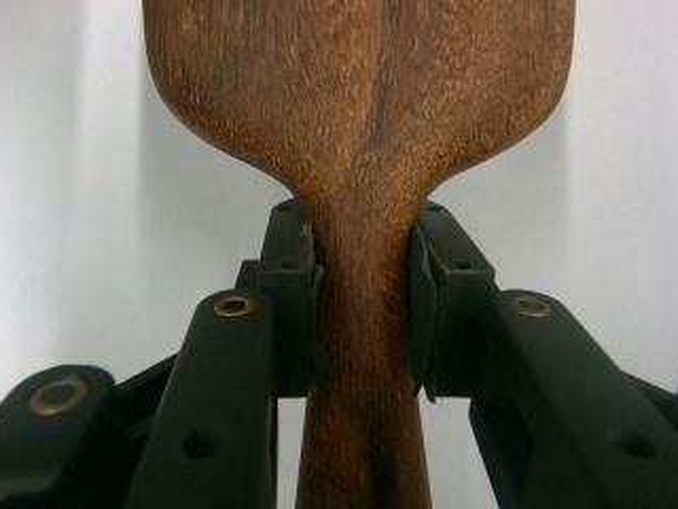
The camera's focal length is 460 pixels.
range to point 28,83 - 0.146 meters
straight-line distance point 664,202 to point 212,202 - 0.144 meters
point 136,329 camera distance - 0.139 meters
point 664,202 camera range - 0.149 meters
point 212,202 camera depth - 0.144 meters
